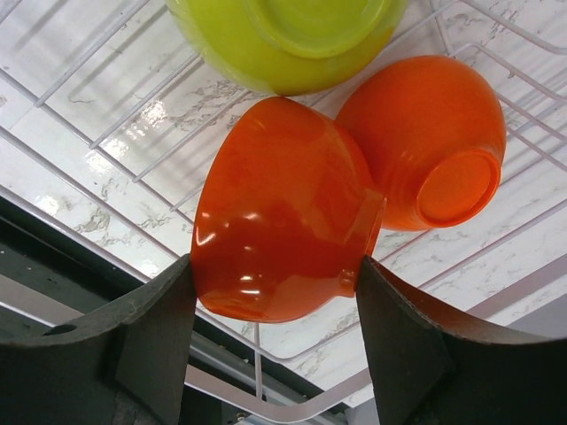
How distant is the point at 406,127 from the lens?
0.176m

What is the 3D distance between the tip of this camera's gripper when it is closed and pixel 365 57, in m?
0.098

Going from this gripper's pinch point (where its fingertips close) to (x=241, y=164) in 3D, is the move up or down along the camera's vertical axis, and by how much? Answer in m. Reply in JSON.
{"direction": "up", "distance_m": 0.038}

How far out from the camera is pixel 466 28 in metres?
0.214

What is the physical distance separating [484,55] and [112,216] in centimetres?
27.4

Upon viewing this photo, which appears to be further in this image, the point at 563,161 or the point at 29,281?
the point at 563,161

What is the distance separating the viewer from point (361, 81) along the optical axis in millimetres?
220

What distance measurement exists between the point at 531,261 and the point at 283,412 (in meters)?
0.322

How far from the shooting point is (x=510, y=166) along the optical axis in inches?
11.39

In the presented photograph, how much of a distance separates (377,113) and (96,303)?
25.6cm

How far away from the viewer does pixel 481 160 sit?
0.586 ft

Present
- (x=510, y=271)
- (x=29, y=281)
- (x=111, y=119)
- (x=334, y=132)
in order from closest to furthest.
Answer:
(x=334, y=132) → (x=111, y=119) → (x=29, y=281) → (x=510, y=271)

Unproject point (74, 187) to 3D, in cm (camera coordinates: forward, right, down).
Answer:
(21.9, -13.2, -1.7)

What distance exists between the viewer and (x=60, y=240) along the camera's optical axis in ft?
0.812

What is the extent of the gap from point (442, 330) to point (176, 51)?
7.37 inches

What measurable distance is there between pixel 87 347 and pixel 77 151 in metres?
0.184

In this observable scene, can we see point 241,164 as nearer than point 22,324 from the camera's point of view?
Yes

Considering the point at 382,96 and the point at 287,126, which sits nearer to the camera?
the point at 287,126

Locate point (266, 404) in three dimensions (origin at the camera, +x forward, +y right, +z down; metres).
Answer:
(0.223, -0.010, 0.124)

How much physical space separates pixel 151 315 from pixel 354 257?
79 millimetres

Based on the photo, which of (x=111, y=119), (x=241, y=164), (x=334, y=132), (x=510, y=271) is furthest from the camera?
(x=510, y=271)

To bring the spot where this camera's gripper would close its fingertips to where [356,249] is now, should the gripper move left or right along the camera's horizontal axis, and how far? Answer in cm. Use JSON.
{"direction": "right", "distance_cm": 3.1}

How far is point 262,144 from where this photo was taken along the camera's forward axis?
0.127 meters

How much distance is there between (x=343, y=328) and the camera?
14.73 inches

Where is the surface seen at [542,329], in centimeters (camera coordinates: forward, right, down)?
(47.7, 36.3, 16.3)

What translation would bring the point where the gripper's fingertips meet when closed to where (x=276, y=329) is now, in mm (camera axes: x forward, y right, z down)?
(202, -3, 98)

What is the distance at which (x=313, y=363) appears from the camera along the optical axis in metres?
0.403
